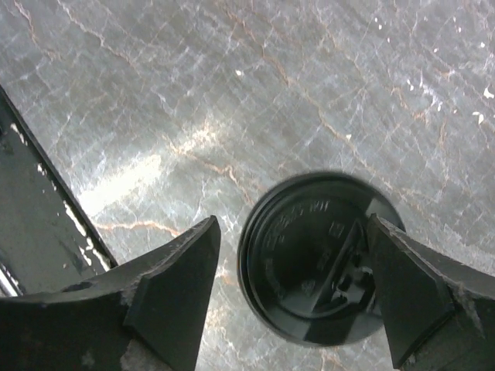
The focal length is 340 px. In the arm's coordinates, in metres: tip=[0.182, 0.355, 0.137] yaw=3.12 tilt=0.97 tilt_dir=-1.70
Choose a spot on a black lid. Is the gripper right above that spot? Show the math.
Black lid: at (304, 273)
Spot straight below the gripper: (291, 223)
Error right in the picture ≈ 0.007 m
Error up in the picture ≈ -0.024 m
Picture right, in the arm's axes = (cos(yaw), sin(yaw)) = (cos(3.12), sin(3.12)) = (-1.000, 0.022)
Picture up, in the arm's axes = (-sin(yaw), cos(yaw)) = (-0.022, -1.000)
Move = error right · picture right + error up · picture up = 0.007 · (-1.000, 0.022) + (-0.024) · (-0.022, -1.000) = (-0.006, 0.024) m
Goal = tip + move = (0.182, 0.355) + (-0.006, 0.024) = (0.176, 0.379) m
Length of the move = √((-0.006)² + 0.024²) = 0.025 m
Lined up (within 0.02 m)? 0.025 ≥ 0.02, so no
